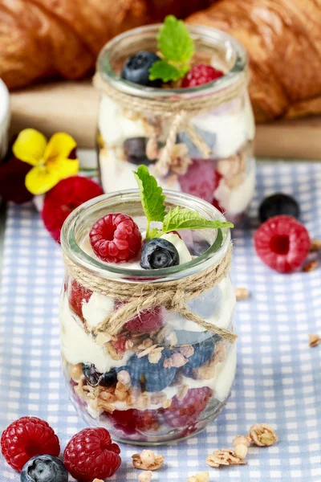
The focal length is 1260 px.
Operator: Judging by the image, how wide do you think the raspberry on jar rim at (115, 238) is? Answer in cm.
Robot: Approximately 2.0 cm
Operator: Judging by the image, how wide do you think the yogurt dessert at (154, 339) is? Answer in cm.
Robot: Approximately 6.4 cm
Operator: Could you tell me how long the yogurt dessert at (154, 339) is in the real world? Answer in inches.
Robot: Approximately 4.0 in
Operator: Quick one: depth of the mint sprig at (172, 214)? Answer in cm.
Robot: Approximately 46.7 cm
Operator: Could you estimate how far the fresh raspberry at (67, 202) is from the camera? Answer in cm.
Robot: Approximately 59.8 cm
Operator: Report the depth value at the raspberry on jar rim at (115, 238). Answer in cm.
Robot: Approximately 46.8 cm
